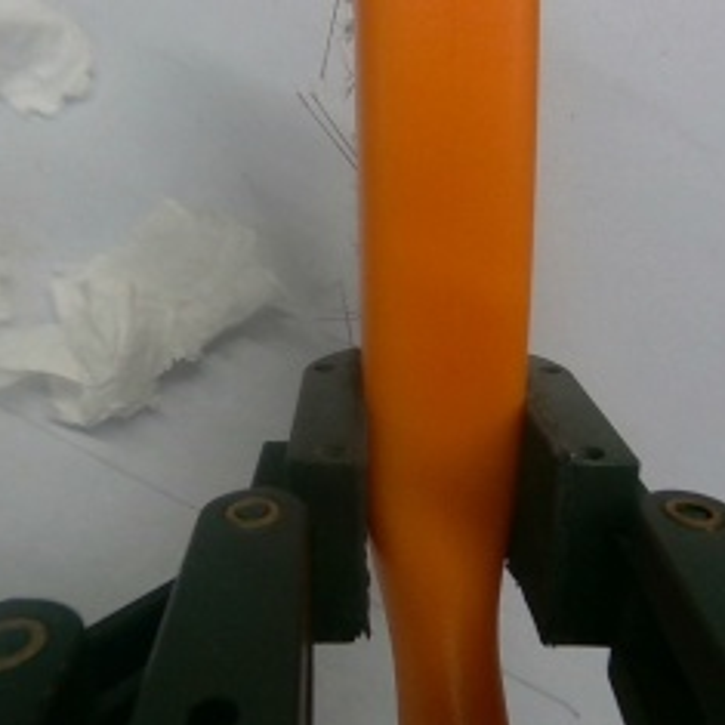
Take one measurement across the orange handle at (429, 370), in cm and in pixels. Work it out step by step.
Physical span ~ 2.0 cm
Edges: (365, 370), (522, 370)
Apparent span = 522 - 365 = 157 px
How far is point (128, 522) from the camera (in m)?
0.16
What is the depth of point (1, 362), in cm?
15.2
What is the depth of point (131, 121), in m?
0.19
